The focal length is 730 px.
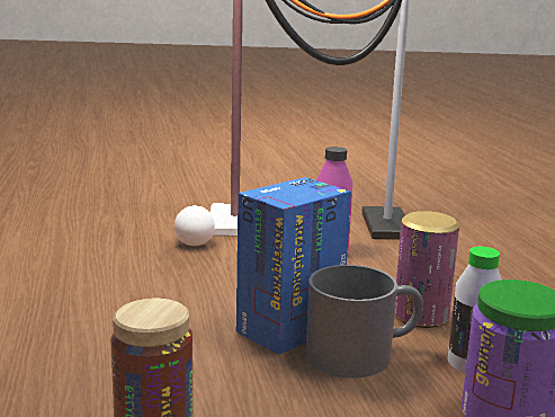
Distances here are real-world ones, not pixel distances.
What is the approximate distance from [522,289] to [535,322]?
0.055m

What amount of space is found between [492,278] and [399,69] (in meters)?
0.457

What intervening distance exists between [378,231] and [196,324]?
0.371m

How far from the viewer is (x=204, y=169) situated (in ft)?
4.741

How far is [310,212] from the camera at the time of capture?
745 mm

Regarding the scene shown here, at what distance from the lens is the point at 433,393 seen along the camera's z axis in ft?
2.298

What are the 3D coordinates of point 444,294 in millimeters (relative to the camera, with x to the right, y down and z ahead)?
(189, 98, 818)

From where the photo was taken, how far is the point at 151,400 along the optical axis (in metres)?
0.564

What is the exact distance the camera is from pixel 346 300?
2.303 ft

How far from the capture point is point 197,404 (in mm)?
683

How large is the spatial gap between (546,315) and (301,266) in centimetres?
26.0

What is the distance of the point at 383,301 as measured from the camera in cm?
71.0

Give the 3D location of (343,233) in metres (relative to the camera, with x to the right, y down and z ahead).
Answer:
(0.072, 0.028, 0.793)

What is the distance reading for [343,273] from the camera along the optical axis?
2.576ft

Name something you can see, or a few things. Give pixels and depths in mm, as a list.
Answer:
- jar [515, 358]: 601 mm
- mug [355, 325]: 709 mm
- ball [194, 225]: 1025 mm
- can [427, 265]: 803 mm
